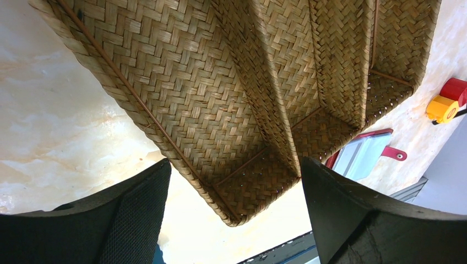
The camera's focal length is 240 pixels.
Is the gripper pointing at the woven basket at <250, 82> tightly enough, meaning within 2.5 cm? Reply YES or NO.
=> YES
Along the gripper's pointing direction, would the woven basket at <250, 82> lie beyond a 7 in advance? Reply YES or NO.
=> NO
